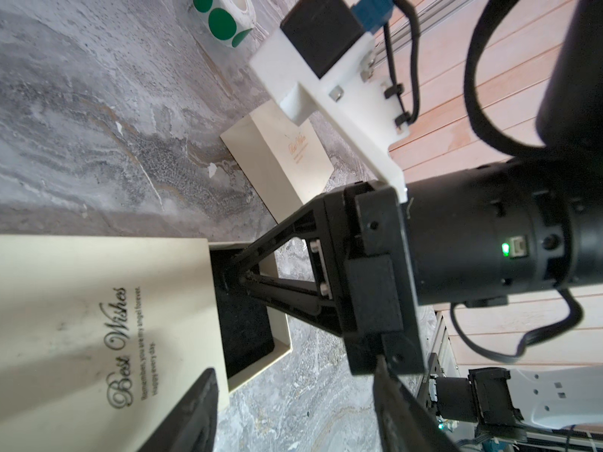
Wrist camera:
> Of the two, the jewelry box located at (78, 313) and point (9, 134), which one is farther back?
point (9, 134)
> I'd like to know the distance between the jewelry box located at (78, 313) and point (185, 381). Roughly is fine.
about 48 mm
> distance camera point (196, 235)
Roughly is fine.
about 168 mm
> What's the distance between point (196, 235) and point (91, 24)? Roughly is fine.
about 131 mm
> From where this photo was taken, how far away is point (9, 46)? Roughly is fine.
about 117 mm
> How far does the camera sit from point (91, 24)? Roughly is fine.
about 149 mm
